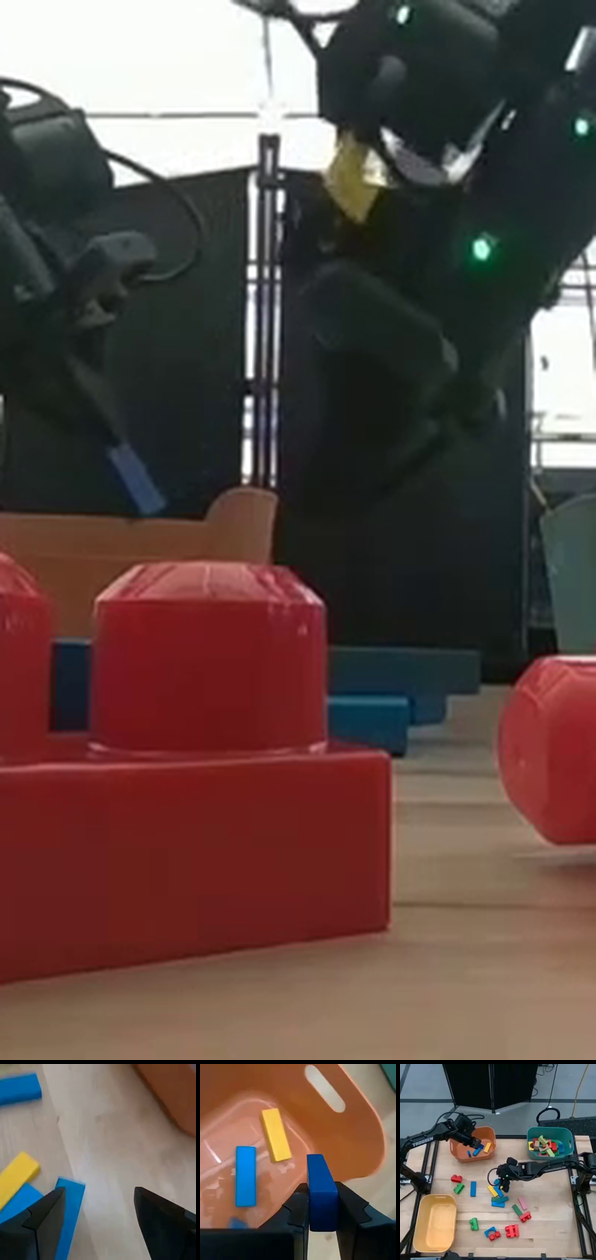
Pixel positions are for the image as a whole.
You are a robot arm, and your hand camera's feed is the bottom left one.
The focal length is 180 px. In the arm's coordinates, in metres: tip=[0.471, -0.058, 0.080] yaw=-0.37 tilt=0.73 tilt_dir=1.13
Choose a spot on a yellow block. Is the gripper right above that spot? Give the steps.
Yellow block: pixel (5, 1189)
Spot straight below the gripper: (88, 1208)
Error right in the image ≈ -0.082 m
Error up in the image ≈ 0.014 m
Image right, in the arm's axes = (cos(yaw), sin(yaw)) = (cos(-0.37), sin(-0.37)) = (0.932, -0.362)
Image up, in the arm's axes = (-sin(yaw), cos(yaw)) = (0.362, 0.932)
Move = error right × image right + error up × image up = -0.082 × (0.932, -0.362) + 0.014 × (0.362, 0.932) = (-0.071, 0.043) m
New position = tip + move = (0.471, -0.058) + (-0.071, 0.043) = (0.400, -0.015) m
Distance to move = √((-0.071)² + 0.043²) = 0.083 m
Lined up (within 0.02 m)? 0.083 ≥ 0.02, so no
